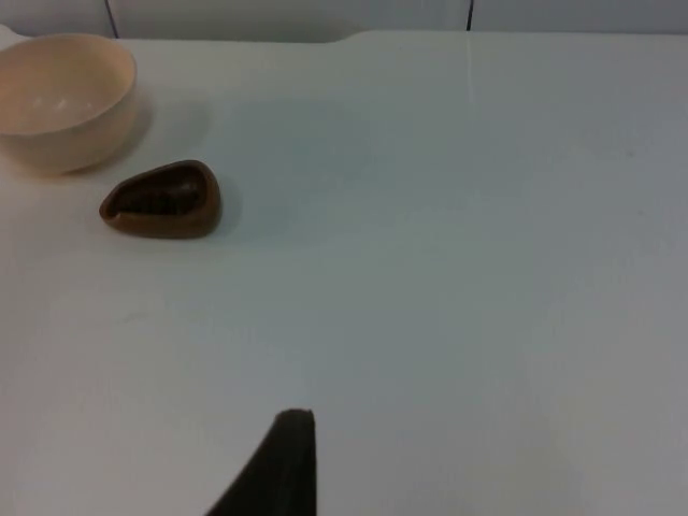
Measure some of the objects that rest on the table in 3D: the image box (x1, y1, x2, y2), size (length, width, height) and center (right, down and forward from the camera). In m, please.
1. brown wooden bowl: [99, 160, 221, 239]; [0.092, 0.060, 0.033]; [-0.147, -0.042, 0.535] m

